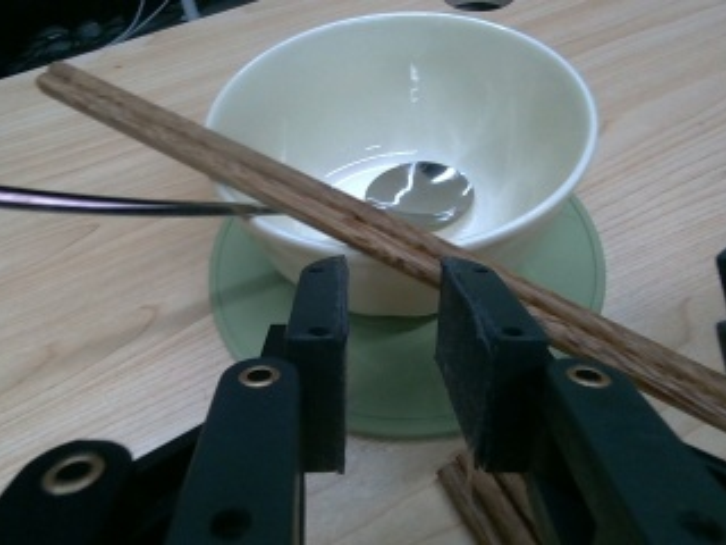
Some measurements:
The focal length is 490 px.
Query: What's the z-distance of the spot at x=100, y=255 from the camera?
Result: 9.5 inches.
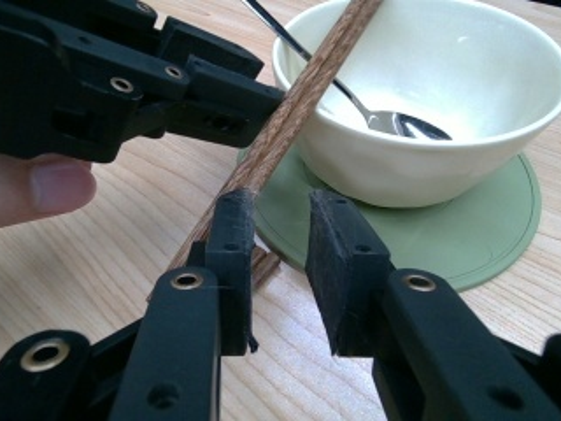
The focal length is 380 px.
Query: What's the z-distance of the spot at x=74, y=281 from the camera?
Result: 7.0 inches.
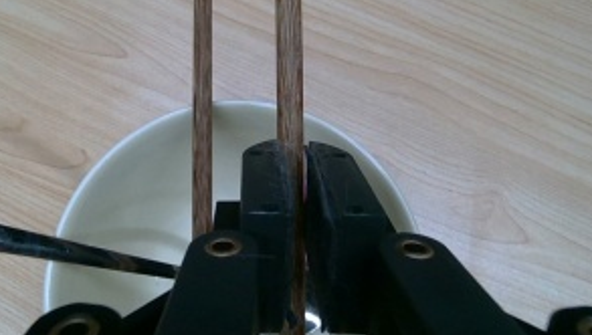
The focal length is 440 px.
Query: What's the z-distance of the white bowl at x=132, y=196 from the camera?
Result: 6.5 inches.
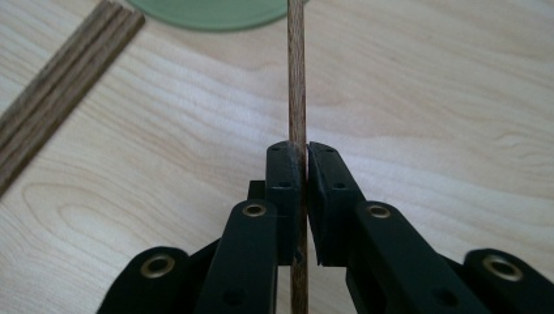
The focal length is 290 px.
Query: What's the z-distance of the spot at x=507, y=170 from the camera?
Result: 6.6 inches.
